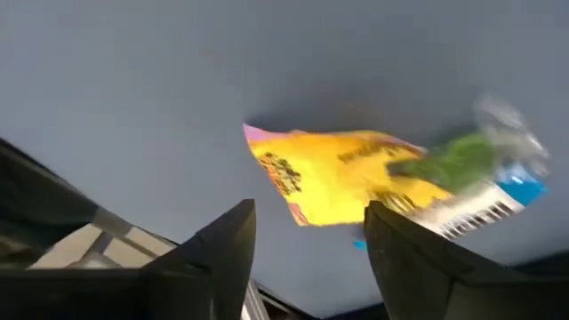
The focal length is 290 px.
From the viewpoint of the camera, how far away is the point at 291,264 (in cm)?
19.6

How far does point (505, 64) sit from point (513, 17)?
0.015 m

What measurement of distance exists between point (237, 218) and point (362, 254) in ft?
0.389

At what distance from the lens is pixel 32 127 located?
150mm

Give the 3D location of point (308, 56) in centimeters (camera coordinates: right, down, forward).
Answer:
(0.8, -4.0, 10.8)

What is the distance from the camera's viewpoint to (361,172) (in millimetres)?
123

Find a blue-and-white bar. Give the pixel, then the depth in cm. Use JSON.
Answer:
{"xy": [484, 209], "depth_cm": 12.5}

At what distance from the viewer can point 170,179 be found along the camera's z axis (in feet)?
0.523

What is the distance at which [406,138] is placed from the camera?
123 millimetres

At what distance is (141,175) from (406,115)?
139 mm

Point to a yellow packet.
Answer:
[342, 179]

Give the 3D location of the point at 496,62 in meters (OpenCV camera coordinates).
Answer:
(0.073, -0.035, 0.100)

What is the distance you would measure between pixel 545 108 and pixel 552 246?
0.292 ft

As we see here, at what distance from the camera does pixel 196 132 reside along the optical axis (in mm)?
137

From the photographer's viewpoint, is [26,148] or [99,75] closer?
[99,75]

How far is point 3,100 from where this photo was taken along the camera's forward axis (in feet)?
0.463

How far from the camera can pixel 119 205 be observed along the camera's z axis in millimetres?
182

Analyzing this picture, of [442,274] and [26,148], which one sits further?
[26,148]

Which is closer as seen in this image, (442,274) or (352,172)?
(442,274)
